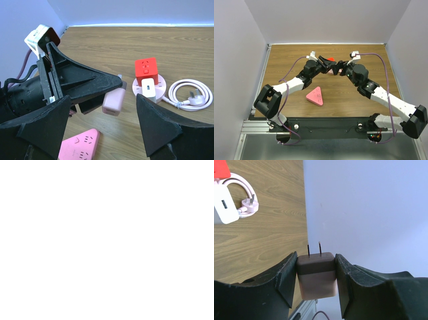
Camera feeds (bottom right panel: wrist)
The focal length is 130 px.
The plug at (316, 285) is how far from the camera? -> 14cm.
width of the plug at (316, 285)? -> 4cm.
